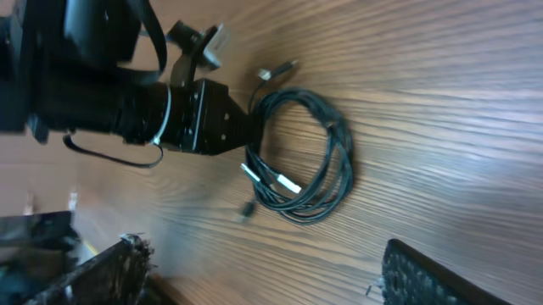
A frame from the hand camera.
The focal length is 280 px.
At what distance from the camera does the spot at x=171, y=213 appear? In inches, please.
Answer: The depth of the spot at x=171, y=213 is 19.5 inches.
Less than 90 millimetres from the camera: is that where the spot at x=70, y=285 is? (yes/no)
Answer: Yes.
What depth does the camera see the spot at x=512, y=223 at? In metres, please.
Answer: Along the camera's viewing axis, the spot at x=512, y=223 is 0.202 metres out.
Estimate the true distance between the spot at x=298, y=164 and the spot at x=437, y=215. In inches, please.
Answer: The real-world distance between the spot at x=298, y=164 and the spot at x=437, y=215 is approximately 5.8 inches.
